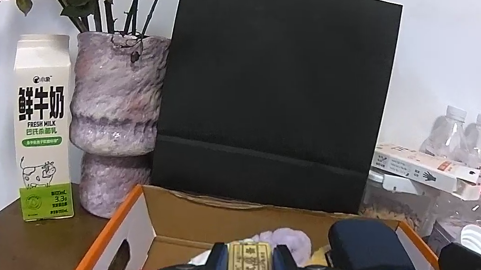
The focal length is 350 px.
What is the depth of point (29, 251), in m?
0.326
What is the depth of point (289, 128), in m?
0.386
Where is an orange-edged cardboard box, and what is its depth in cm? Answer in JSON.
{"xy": [101, 242], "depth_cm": 26.0}
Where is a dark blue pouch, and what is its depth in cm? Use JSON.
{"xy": [374, 247], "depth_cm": 27.2}
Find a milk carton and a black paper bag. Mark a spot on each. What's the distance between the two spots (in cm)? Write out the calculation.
Milk carton: pixel (43, 127), depth ≈ 35.7 cm
Black paper bag: pixel (277, 90), depth ≈ 37.5 cm
Gap in the image plane ≈ 27.9 cm
Depth gap = 37.5 − 35.7 = 1.8 cm
Total distance = √(gap in the image plane² + depth gap²) = √(27.9² + 1.8²) = 28.0 cm
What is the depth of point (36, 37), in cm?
34.5
